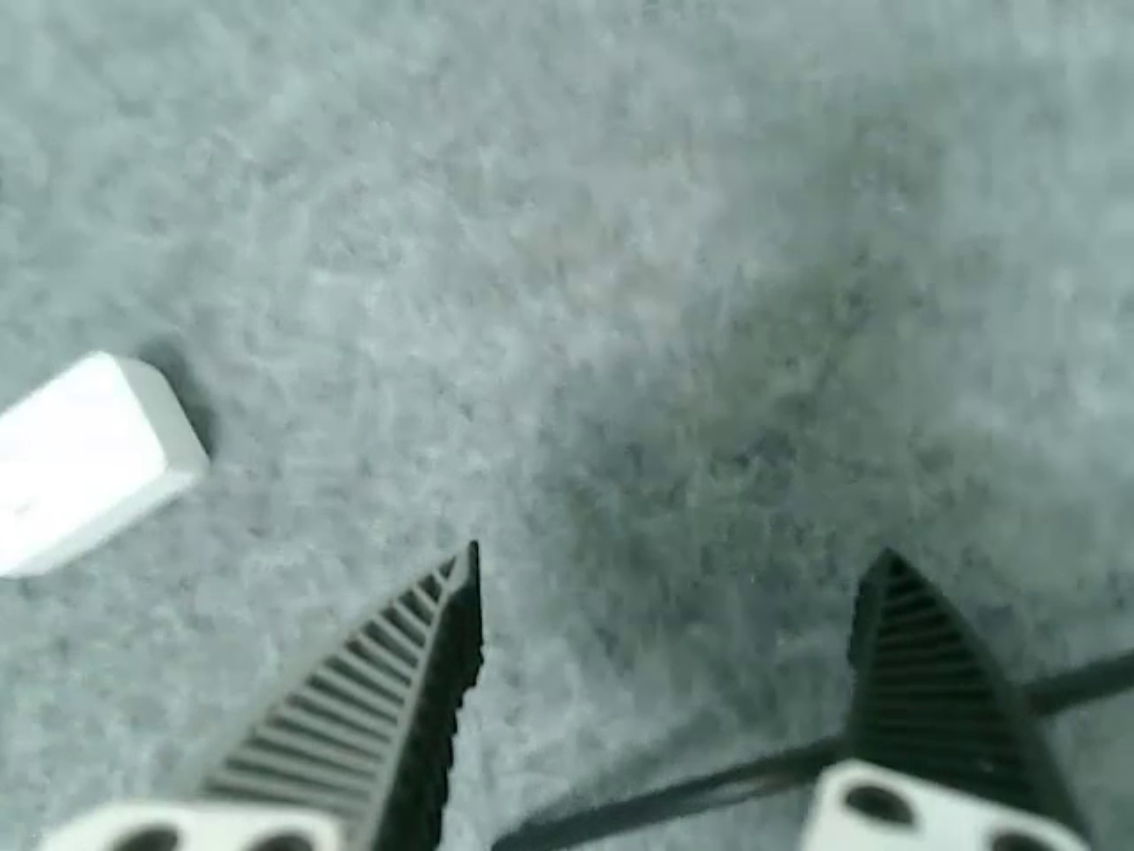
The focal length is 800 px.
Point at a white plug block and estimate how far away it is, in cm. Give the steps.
Location: (100, 447)
Edge pixels: (32, 394), (116, 531)
Apparent span = sqrt((116 - 32)^2 + (531 - 394)^2) = 161 px
Real span: about 3.4 cm
Depth = focal length * real span / apparent span = 800 * 3.4 / 161 = 16.9 cm
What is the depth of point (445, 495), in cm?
16.9
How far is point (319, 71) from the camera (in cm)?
19.7
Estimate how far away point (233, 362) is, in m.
0.186
